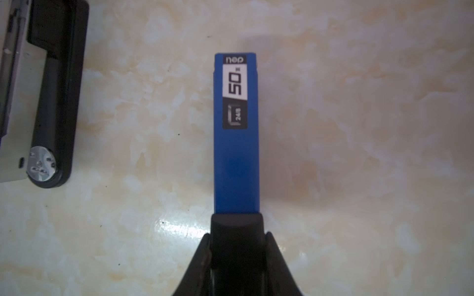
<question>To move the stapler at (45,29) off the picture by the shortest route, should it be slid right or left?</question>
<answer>left</answer>
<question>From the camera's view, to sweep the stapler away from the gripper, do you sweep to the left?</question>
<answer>yes</answer>
